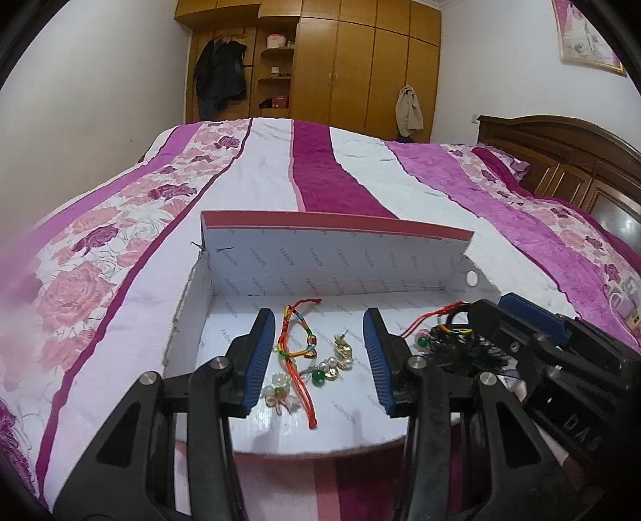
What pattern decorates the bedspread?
It has pink and purple flowers along with white, lilac and magenta stripes.
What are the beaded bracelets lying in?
They are lying in an open, shallow box with a white interior.
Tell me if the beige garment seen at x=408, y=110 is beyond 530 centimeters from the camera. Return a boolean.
false
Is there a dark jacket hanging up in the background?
Yes, a dark jacket is hanging by the wooden wardrobe.
